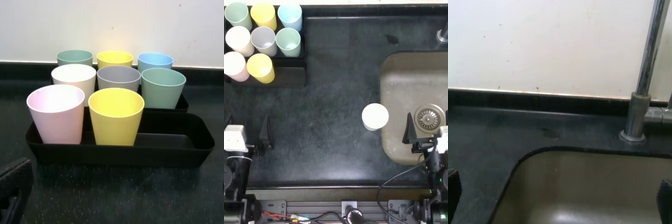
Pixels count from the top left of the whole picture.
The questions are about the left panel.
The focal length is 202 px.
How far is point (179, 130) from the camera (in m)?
0.349
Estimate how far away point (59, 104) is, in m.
0.306
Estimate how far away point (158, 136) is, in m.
0.351
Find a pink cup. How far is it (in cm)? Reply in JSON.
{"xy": [56, 114], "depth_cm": 24.8}
